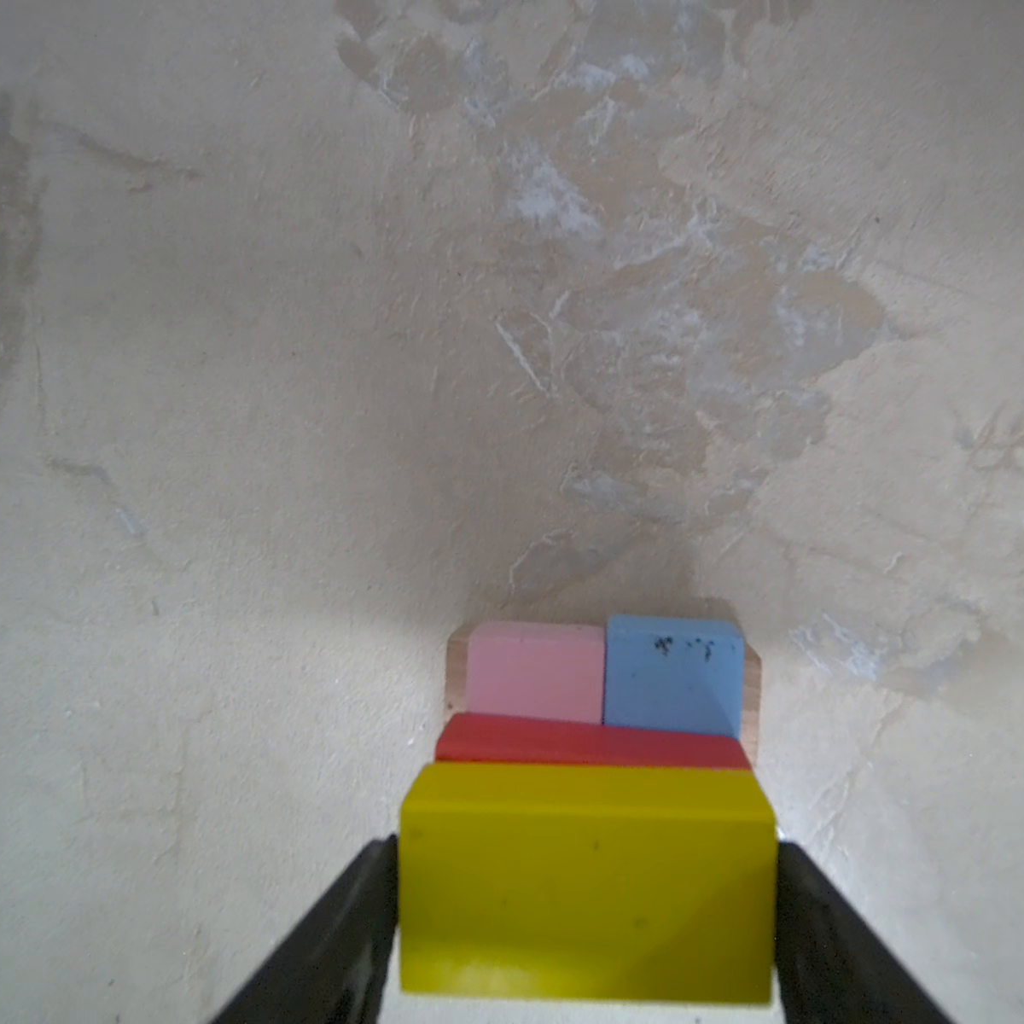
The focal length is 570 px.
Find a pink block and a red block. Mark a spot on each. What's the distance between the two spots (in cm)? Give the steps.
Pink block: pixel (533, 666), depth ≈ 12.1 cm
Red block: pixel (482, 737), depth ≈ 11.1 cm
Offset across the image ≈ 1.3 cm
Depth offset = 12.1 − 11.1 = 1.0 cm
Distance = √(offset across the image² + depth offset²) = √(1.3² + 1.0²) = 1.6 cm
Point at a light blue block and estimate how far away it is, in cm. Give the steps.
Pixel: (676, 663)
Opposite edges: (606, 672), (743, 680)
Size in pixels = √((743 − 606)² + (680 − 672)²) = 137 px
True size ≈ 2.9 cm
Distance from the camera = focal length × true size / size in pixels = 570 × 2.9 / 137 = 12.1 cm
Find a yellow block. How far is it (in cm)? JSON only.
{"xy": [584, 883], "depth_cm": 9.1}
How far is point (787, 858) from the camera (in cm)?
8.3
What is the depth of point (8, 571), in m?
0.16
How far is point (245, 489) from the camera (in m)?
0.15
